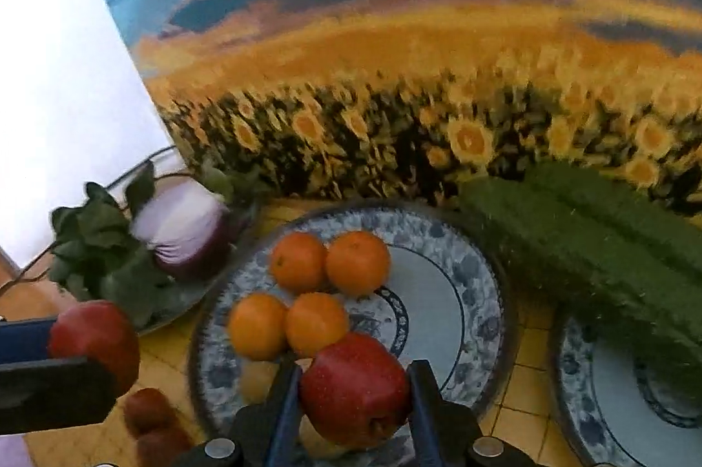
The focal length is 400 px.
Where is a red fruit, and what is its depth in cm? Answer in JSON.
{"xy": [354, 391], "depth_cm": 9.9}
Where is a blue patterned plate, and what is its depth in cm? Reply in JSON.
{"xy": [619, 415], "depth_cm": 13.4}
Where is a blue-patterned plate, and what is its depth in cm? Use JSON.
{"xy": [443, 307], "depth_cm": 19.8}
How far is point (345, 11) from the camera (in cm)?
18.1
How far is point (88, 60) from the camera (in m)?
0.331
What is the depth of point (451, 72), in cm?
18.4
